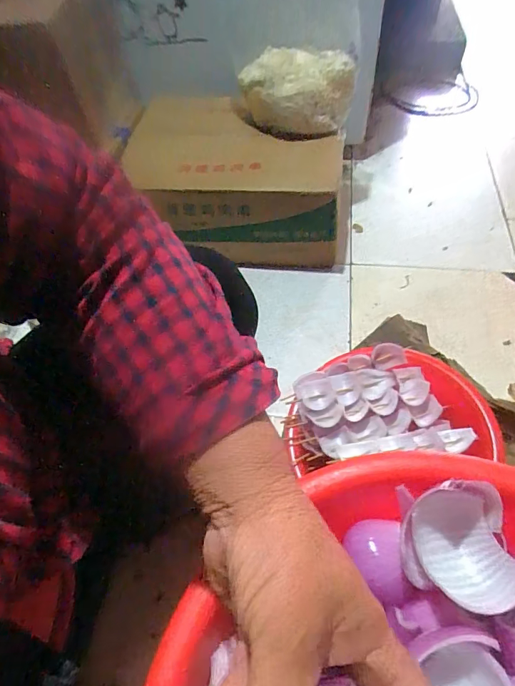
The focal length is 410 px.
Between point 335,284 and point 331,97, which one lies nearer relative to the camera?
point 331,97

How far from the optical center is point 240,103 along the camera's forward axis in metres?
0.791

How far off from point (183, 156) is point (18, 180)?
0.796 metres

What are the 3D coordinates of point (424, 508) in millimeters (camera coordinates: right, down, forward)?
(118, 117, 290)

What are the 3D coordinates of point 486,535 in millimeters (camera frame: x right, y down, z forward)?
(160, 135, 287)

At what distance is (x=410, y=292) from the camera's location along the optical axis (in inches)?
33.61

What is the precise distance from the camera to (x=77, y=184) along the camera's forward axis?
221 millimetres

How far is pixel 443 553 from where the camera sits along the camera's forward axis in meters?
0.294

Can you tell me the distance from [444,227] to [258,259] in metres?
0.442

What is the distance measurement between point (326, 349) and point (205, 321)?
0.578 metres

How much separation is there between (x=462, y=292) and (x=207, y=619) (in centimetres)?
78.4

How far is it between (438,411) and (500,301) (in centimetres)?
35.7

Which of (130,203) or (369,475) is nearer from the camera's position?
(130,203)

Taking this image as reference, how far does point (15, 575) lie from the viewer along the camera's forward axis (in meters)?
0.185

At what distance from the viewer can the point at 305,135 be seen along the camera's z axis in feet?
2.699

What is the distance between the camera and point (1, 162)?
0.619 ft

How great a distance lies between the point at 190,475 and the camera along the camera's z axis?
21.5 centimetres

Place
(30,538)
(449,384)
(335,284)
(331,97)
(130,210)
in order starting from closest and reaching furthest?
(30,538) → (130,210) → (449,384) → (331,97) → (335,284)

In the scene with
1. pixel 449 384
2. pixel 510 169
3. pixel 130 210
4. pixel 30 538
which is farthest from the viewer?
pixel 510 169

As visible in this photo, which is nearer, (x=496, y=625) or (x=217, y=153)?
(x=496, y=625)

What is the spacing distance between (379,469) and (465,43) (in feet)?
5.637

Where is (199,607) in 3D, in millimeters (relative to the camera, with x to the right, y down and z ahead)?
(-38, 174, 270)

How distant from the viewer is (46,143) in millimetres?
209
